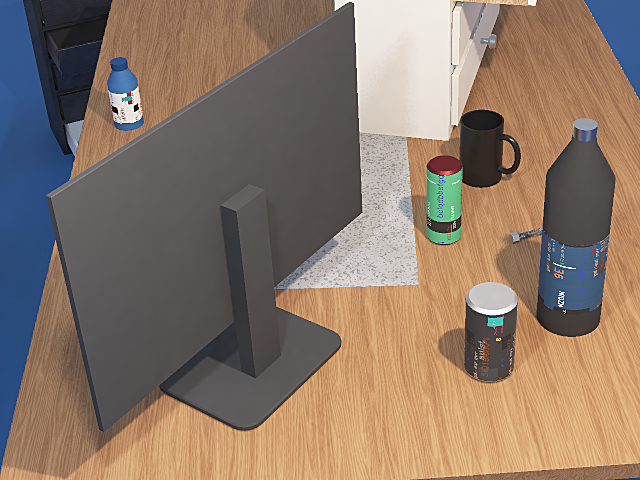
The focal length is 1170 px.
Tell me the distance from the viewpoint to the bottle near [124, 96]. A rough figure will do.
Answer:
2.1 m
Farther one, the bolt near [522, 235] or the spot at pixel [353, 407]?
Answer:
the bolt near [522, 235]
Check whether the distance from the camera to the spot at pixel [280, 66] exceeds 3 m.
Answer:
no
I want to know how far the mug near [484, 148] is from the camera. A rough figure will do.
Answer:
1.9 m
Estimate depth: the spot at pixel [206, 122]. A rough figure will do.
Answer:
1.3 m
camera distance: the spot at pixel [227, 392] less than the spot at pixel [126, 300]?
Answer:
no
